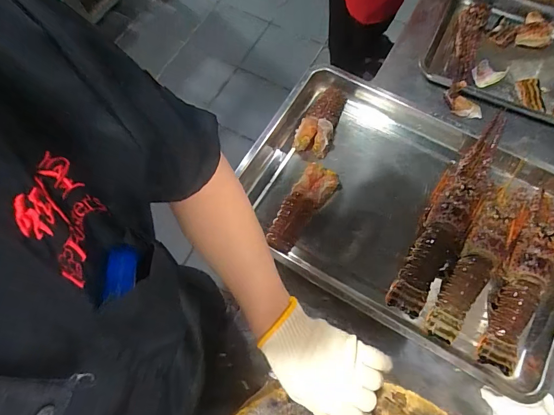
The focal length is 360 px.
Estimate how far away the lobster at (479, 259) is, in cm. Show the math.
Endpoints: (515, 179), (439, 339)
True size: about 29.7 cm
Apparent size = sqrt((515 - 439)^2 + (339 - 179)^2) = 177 px
Distance from the camera = focal length * true size / apparent size = 360 * 29.7 / 177 = 60.4 cm
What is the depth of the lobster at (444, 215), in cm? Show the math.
Endpoints: (500, 112), (408, 316)
True size: about 39.0 cm
Apparent size = sqrt((500 - 408)^2 + (316 - 112)^2) = 224 px
Distance from the camera = focal length * true size / apparent size = 360 * 39.0 / 224 = 62.7 cm
